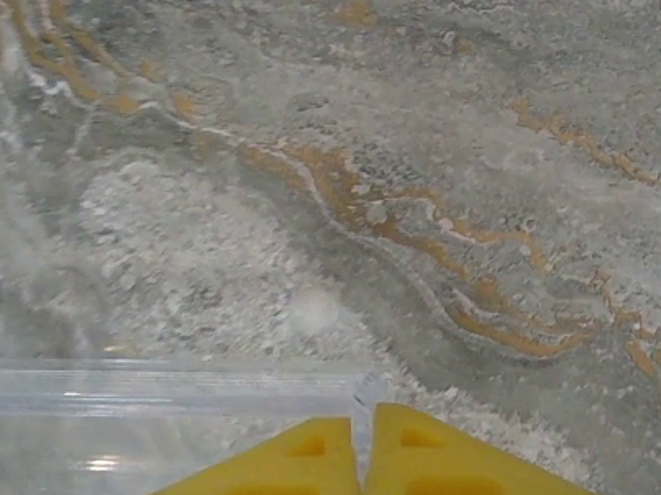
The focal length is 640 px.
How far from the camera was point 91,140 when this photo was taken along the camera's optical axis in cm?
16.2

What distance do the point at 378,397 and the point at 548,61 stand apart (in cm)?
9.3

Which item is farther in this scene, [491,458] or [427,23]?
[427,23]

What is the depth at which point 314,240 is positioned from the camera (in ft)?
0.524

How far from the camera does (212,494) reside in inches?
2.80

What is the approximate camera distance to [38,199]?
0.539 ft

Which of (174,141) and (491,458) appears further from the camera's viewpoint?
(174,141)

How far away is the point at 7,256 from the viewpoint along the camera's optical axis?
0.545ft

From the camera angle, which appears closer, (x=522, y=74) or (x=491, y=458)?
(x=491, y=458)

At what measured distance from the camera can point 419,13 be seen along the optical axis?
0.501 feet

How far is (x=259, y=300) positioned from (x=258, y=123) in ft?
0.145

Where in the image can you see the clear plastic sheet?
(76, 458)

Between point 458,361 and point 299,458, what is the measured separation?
89 mm

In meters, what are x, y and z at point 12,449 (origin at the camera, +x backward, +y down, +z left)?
(-0.181, 0.055, 0.087)

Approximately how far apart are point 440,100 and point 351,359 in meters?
0.068

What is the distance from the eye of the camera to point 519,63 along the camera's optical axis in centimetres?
15.2

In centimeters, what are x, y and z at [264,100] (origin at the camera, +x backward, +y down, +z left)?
(-15.8, -3.7, 1.6)

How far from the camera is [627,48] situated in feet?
0.490
